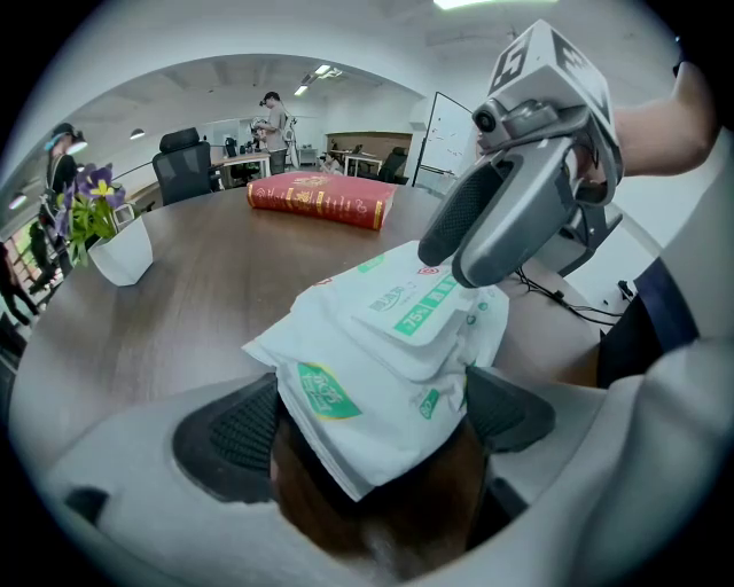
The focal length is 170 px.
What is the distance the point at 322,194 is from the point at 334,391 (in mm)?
282

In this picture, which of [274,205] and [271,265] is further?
[274,205]

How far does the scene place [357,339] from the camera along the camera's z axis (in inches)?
3.73

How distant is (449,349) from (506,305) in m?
0.077

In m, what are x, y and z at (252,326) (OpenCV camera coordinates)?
(-0.096, 0.029, 0.122)

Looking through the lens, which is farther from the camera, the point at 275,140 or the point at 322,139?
the point at 322,139

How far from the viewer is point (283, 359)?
0.084 meters

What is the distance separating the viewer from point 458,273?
8.3 centimetres

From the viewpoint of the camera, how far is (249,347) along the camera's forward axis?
0.291 feet

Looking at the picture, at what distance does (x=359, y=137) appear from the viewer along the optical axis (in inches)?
139.77

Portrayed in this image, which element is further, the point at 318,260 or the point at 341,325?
the point at 318,260

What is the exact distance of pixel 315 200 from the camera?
0.260 meters

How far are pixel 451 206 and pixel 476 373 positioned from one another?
126 millimetres

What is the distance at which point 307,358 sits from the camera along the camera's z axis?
8.5 centimetres

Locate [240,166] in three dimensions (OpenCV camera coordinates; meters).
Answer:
(-2.493, -2.346, 2.391)

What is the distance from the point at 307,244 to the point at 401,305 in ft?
0.543

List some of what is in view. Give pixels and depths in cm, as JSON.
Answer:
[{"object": "wet wipes pack", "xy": [377, 343], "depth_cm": 9.3}]

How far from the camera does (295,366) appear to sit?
0.082 meters
